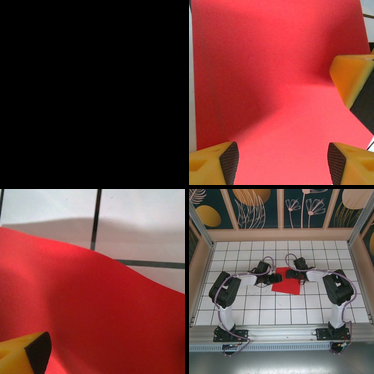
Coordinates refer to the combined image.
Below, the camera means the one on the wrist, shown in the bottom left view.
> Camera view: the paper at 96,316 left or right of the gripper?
left
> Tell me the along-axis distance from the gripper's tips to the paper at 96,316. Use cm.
2.0
